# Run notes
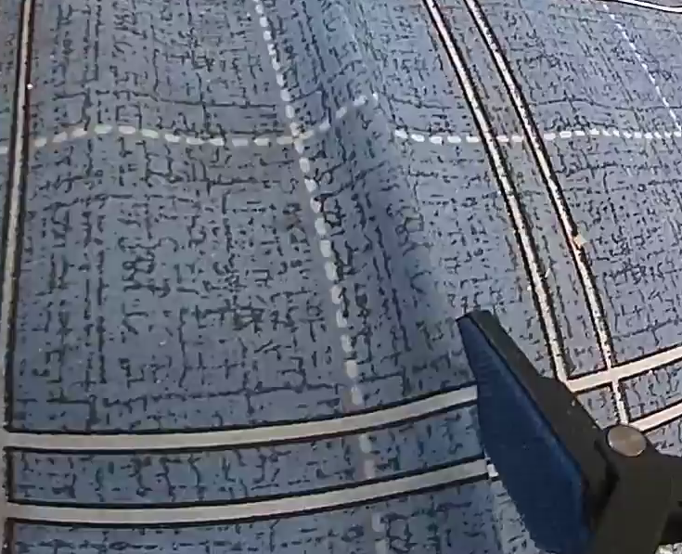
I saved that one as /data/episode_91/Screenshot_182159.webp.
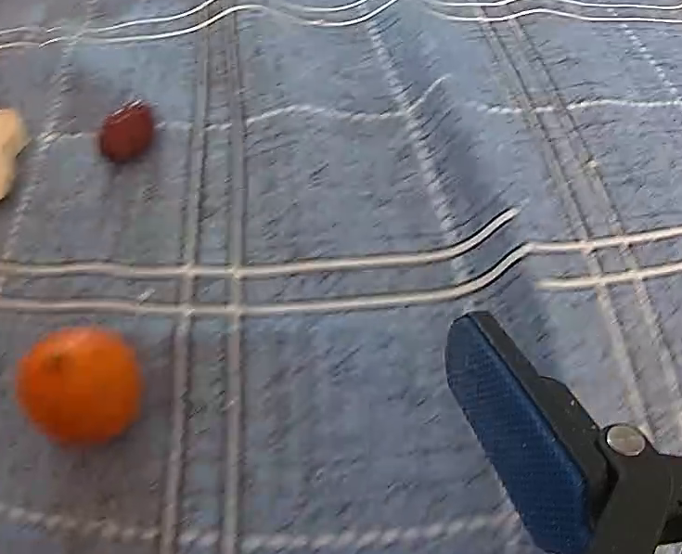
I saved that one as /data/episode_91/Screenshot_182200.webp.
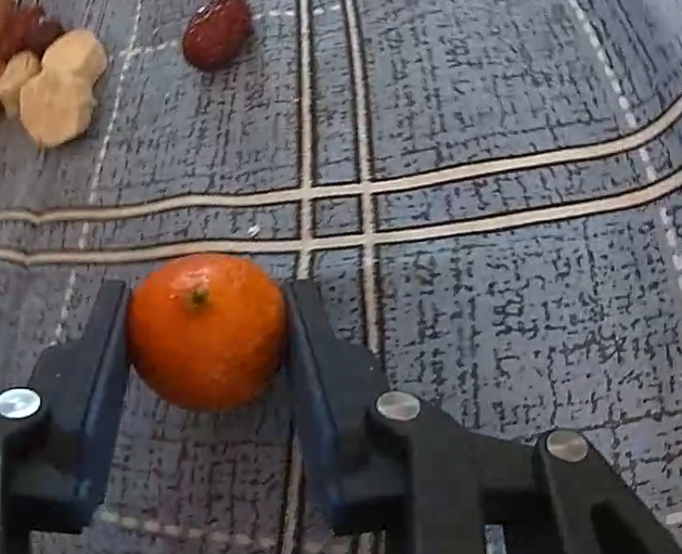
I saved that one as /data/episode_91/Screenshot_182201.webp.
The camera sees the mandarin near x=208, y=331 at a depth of 9.9 cm.
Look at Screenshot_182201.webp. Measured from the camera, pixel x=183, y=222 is 14.9 cm away.
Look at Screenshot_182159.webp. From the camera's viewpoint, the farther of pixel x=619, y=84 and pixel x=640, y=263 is pixel x=619, y=84.
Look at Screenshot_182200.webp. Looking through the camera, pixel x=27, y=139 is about 21.1 cm away.
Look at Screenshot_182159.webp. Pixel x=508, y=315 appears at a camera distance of 13.0 cm.
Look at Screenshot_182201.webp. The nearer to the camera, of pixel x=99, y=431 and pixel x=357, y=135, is pixel x=99, y=431.
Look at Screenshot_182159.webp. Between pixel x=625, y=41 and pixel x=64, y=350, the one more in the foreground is pixel x=64, y=350.
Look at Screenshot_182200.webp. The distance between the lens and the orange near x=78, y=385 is 12.9 cm.
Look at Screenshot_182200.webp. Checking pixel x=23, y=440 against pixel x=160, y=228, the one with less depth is pixel x=23, y=440.
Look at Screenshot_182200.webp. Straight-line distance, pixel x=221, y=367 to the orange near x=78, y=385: 4.4 cm.
